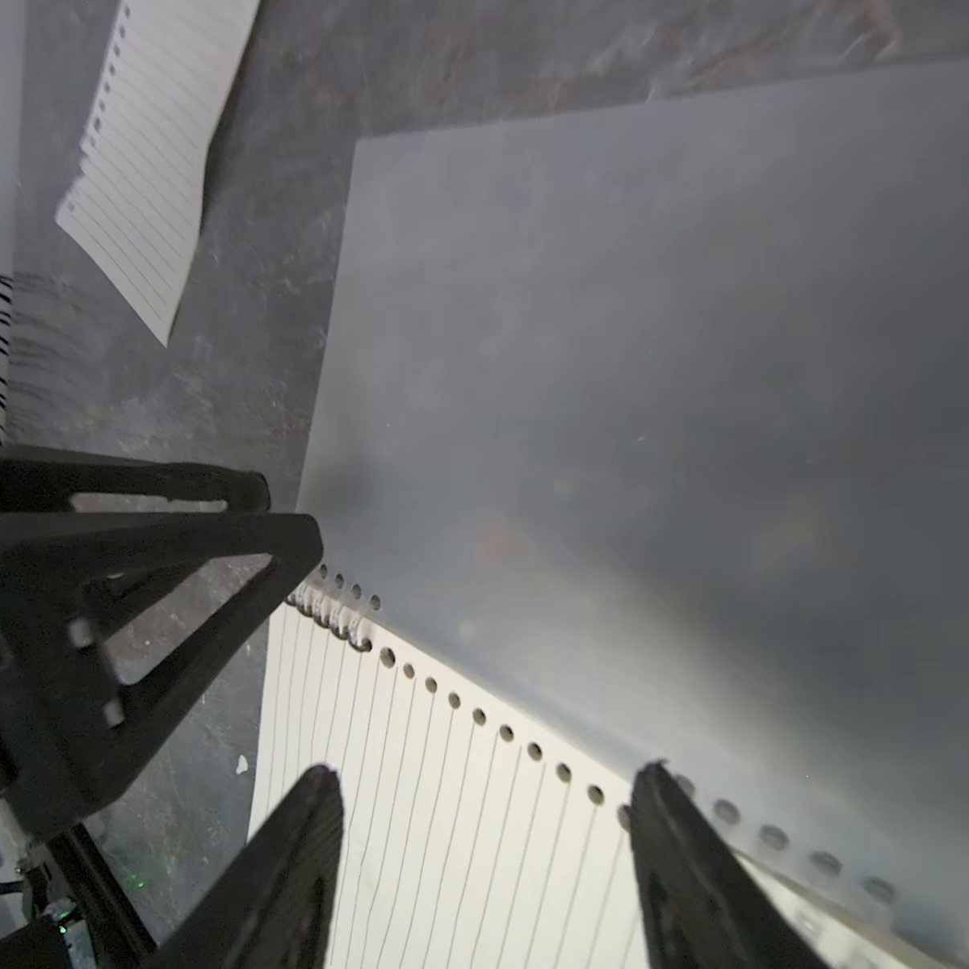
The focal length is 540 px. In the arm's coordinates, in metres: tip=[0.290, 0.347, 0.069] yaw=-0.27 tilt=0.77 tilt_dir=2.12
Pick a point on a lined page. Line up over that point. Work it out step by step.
Lined page: pixel (127, 213)
Going straight down, the gripper lands at: (615, 696)
Error right in the image ≈ -0.276 m
Error up in the image ≈ 0.193 m
Image right, in the arm's axes = (cos(yaw), sin(yaw)) = (cos(-0.27), sin(-0.27)) = (0.964, -0.267)
Image up, in the arm's axes = (-sin(yaw), cos(yaw)) = (0.267, 0.964)
Move = error right · image right + error up · image up = -0.276 · (0.964, -0.267) + 0.193 · (0.267, 0.964) = (-0.215, 0.260) m
Goal = tip + move = (0.290, 0.347) + (-0.215, 0.260) = (0.075, 0.607) m
Distance to move = √((-0.215)² + 0.260²) = 0.337 m
Lined up to begin with (within 0.02 m)? 0.337 ≥ 0.02, so no
